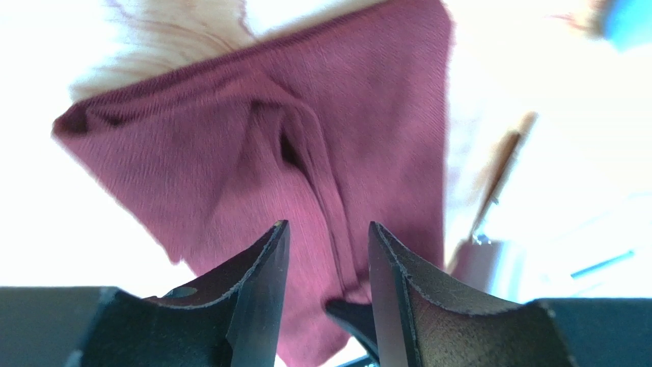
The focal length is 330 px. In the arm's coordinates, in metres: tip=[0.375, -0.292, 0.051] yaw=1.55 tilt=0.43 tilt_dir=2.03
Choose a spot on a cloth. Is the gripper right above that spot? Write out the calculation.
Cloth: at (288, 130)
Going straight down, the gripper lands at: (304, 183)
Gap right in the image: about -0.006 m
Gap up in the image: about 0.031 m
Image right, in the arm's axes = (cos(yaw), sin(yaw)) = (cos(1.55), sin(1.55)) = (0.021, 1.000)
Image up, in the arm's axes = (-sin(yaw), cos(yaw)) = (-1.000, 0.021)
Move = gap right * image right + gap up * image up = -0.006 * (0.021, 1.000) + 0.031 * (-1.000, 0.021) = (-0.031, -0.005) m
Goal = tip + move = (0.375, -0.292) + (-0.031, -0.005) = (0.344, -0.297) m
Distance to move = sqrt((-0.031)^2 + (-0.005)^2) = 0.031 m
Lined up (within 0.02 m)? 0.031 >= 0.02, so no
